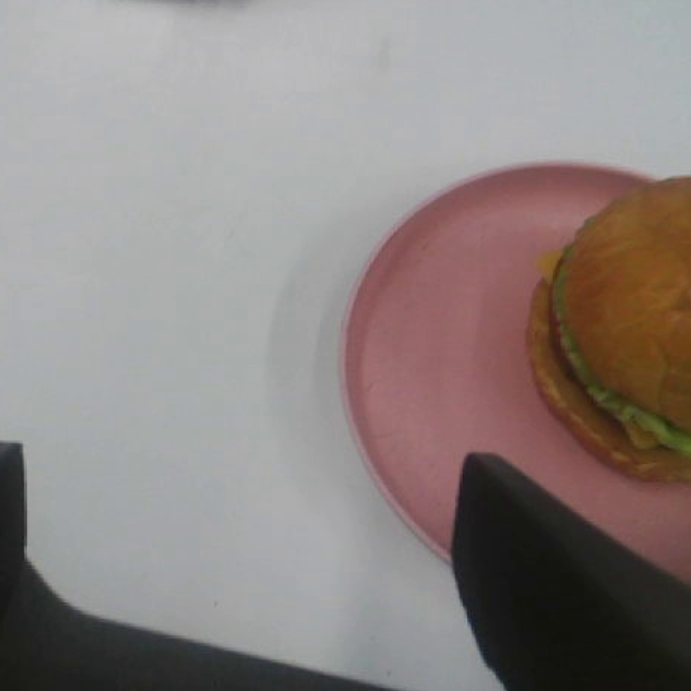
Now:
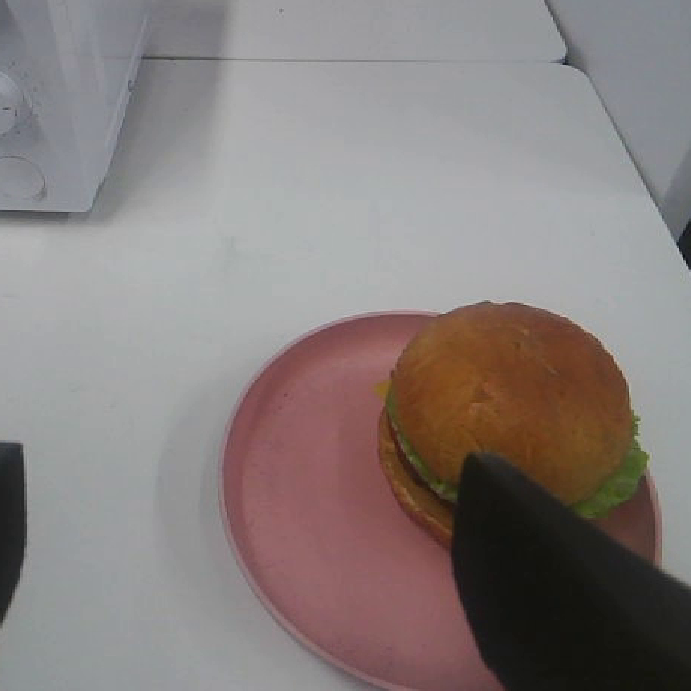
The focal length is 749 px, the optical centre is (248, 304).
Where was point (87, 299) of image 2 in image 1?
[213, 103]
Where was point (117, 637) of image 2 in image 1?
[217, 478]
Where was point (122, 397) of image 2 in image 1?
[242, 223]
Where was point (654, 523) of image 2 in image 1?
out of view
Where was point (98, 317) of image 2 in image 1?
[223, 126]
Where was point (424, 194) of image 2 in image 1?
[637, 5]
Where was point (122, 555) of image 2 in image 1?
[228, 395]
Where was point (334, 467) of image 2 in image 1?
[469, 338]
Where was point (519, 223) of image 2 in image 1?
out of view
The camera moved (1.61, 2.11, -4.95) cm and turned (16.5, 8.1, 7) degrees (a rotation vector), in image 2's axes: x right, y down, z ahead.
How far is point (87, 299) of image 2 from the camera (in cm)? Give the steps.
In image 1: (213, 103)
Lens distortion: small
Corrected for the turn = (213, 103) rotated by (-16.5, -8.1, -7) degrees = (97, 334)
Shift in y = 334 − 299 = 35 px
Pixels from centre = 334 − 304 = 30 px
Depth = (focal length × move down − pixels from centre × move ahead) ÷ shift = (749 × 2.11 − 30 × (-4.95)) ÷ 35 = (1580.39 − (-148.5)) ÷ 35 = 1728.89 ÷ 35 = 49.4 cm
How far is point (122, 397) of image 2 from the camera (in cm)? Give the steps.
In image 1: (242, 223)
Lens distortion: small
Corrected for the turn = (242, 223) rotated by (-16.5, -8.1, -7) degrees = (137, 449)
Shift in y = 449 − 397 = 52 px
Pixels from centre = 449 − 304 = 145 px
Depth = (focal length × move down − pixels from centre × move ahead) ÷ shift = (749 × 2.11 − 145 × (-4.95)) ÷ 52 = (1580.39 − (-717.75)) ÷ 52 = 2298.14 ÷ 52 = 44.2 cm
